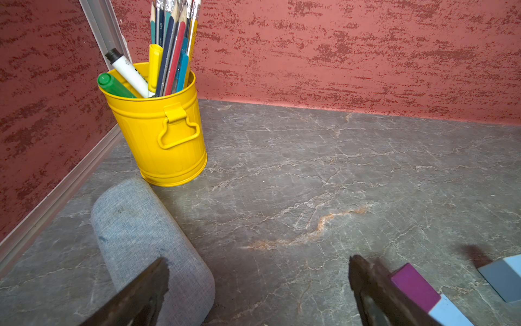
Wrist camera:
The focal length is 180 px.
the purple block located at (406,277) L-R distance from jaws (inches; positive means right):
5
the purple block located at (406,277) vertical offset from gripper line, tool frame (inches; use signs: + is up):
-3
the blue block located at (445,313) offset left or right of the fingertips (inches; positive means right):
6
